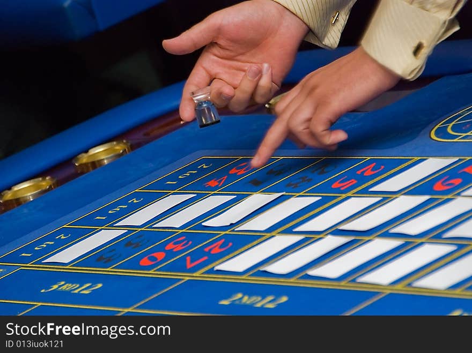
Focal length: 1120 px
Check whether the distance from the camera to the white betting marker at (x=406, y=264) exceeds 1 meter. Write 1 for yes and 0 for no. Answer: 1
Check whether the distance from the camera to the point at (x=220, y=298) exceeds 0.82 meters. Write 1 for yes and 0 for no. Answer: 1
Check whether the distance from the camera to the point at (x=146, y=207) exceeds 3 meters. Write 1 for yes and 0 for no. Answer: 0
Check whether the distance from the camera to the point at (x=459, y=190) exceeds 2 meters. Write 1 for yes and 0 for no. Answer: 0
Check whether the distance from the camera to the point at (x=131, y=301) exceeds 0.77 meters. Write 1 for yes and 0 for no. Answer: 1
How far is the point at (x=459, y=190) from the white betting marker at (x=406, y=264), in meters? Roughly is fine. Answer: Roughly 0.19 meters.
